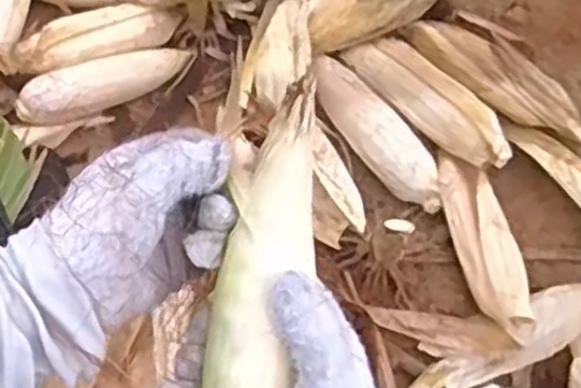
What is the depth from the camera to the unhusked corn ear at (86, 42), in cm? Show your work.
Edge pixels: (14, 53), (180, 16)
Actual size parallel to the image plane ≈ 19.8 cm
Size in the image = √((180 − 14)² + (53 − 16)²) = 170 px
Focal length ≈ 810 px
Depth = focal length × actual size / size in the image = 810 × 19.8 / 170 = 94.3 cm
